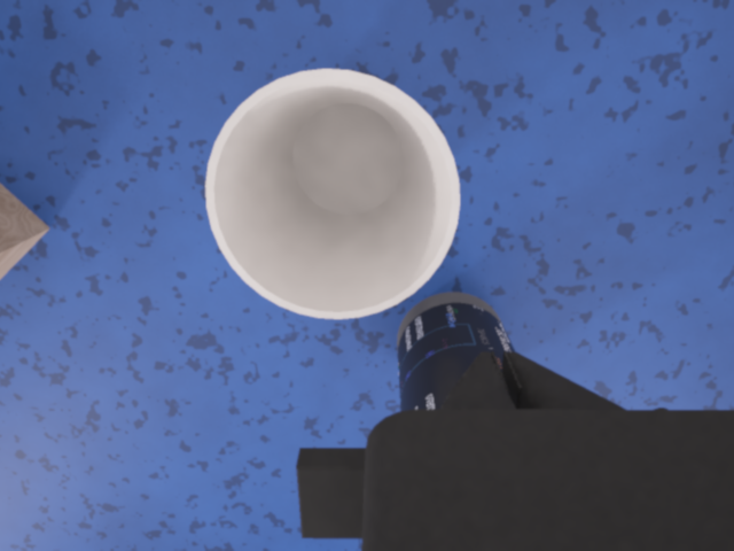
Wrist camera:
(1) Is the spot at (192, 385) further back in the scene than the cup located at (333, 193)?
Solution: yes
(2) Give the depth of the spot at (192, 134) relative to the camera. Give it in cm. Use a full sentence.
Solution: Looking through the camera, the spot at (192, 134) is about 27.9cm away.
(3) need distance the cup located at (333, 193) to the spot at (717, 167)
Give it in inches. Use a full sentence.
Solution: Between the cup located at (333, 193) and the spot at (717, 167), the distance is 8.1in.
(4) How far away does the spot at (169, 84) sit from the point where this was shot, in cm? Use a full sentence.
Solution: The spot at (169, 84) appears at a camera distance of 26.9cm.
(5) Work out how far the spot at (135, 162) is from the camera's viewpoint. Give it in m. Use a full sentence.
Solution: The range from the camera to the spot at (135, 162) is 0.285m.
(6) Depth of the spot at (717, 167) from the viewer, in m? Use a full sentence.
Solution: The spot at (717, 167) is at a depth of 0.278m.
